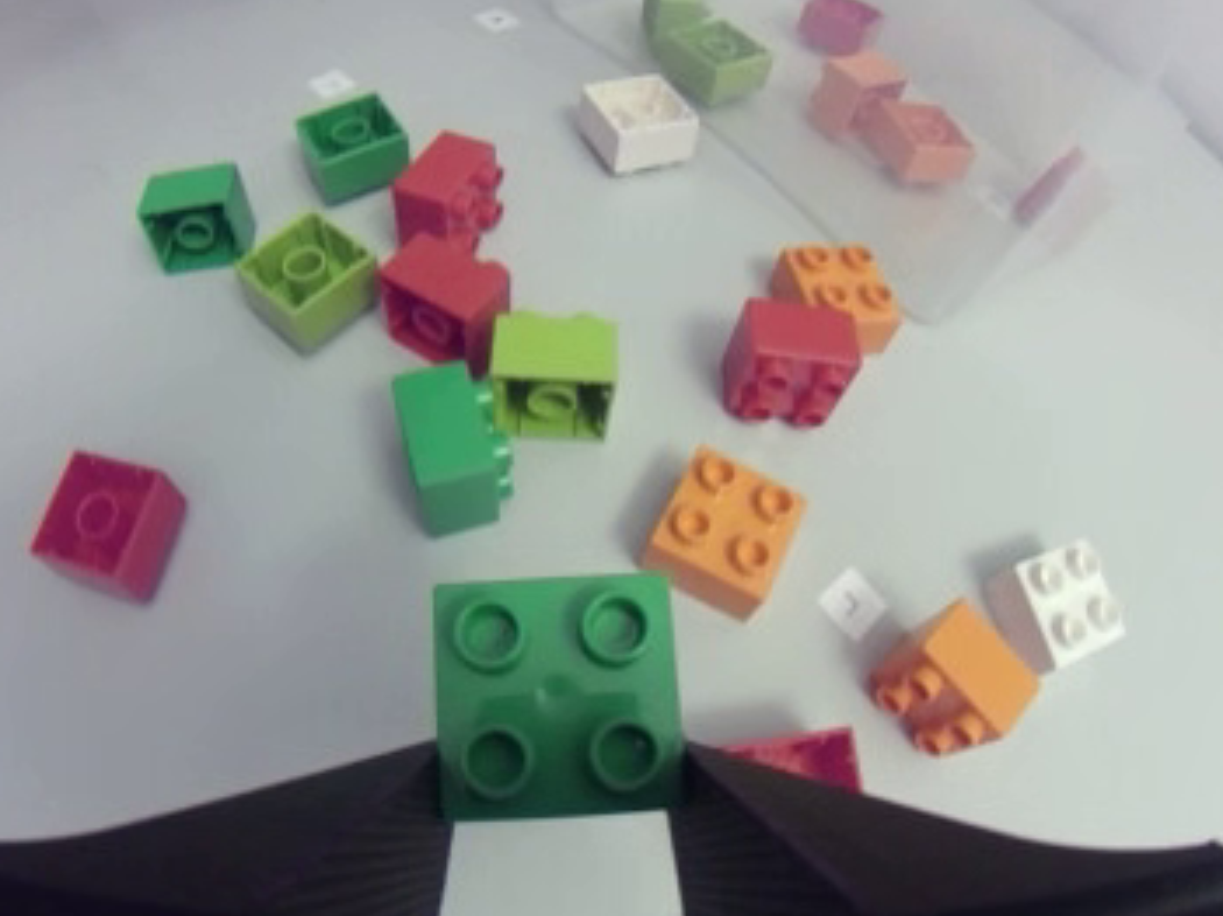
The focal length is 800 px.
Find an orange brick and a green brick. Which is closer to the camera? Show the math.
Orange brick: pixel (718, 550), depth ≈ 18.9 cm
Green brick: pixel (553, 645), depth ≈ 9.7 cm
Depths: 9.7 < 18.9
Answer: green brick
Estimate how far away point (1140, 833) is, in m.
0.184
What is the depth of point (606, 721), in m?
0.090
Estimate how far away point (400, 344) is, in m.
0.228
